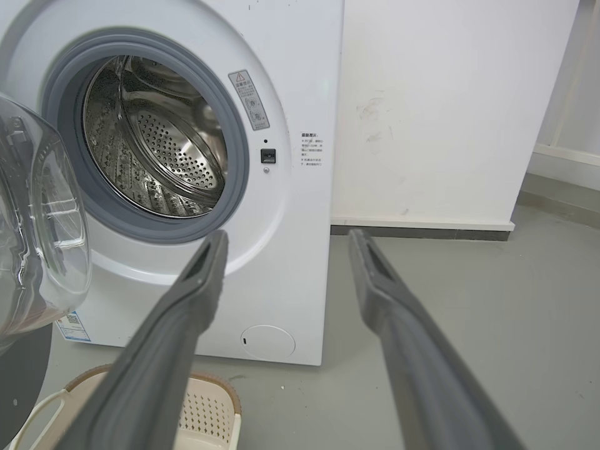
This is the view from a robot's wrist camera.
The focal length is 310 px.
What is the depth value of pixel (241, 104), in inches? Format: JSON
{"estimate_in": 16.8}
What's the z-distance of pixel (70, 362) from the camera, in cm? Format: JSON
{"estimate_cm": 67.9}
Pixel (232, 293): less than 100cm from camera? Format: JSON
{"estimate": true}
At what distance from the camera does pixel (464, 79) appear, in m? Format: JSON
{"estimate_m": 0.902}
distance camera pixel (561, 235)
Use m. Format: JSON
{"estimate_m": 1.178}
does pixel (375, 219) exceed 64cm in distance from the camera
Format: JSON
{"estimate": true}
